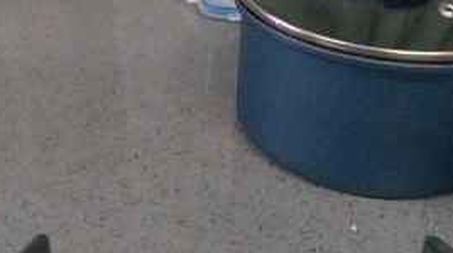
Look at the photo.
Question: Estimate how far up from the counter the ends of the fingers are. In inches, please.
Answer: 6.2 inches

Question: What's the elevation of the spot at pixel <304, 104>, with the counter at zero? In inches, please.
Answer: 2.0 inches

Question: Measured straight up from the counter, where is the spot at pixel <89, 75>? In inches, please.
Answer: 0.0 inches

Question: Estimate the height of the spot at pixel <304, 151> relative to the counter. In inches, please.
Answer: 0.8 inches

